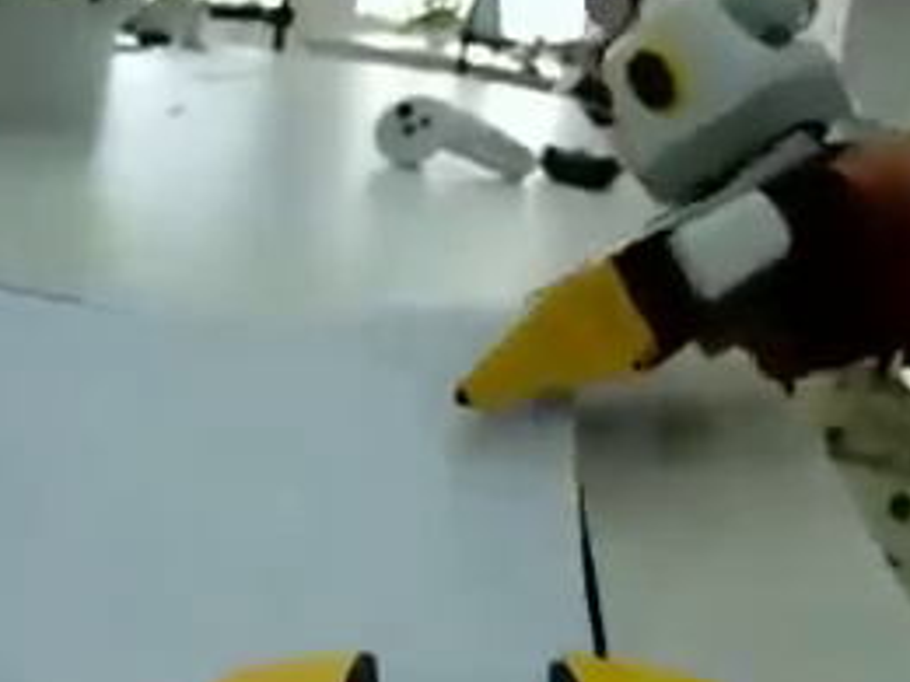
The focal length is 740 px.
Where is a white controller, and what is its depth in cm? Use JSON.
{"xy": [421, 127], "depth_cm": 56.3}
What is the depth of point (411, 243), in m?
0.390
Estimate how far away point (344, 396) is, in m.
0.221
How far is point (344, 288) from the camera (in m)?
0.309
